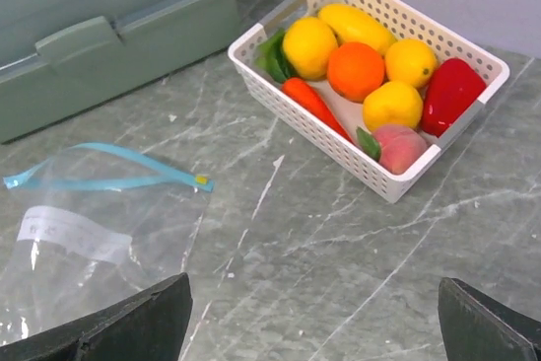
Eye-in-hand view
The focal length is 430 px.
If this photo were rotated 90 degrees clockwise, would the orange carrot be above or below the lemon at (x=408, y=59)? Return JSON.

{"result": "above"}

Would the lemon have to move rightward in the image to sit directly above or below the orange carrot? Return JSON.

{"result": "no"}

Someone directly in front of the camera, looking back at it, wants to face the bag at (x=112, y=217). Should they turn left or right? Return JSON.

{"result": "right"}

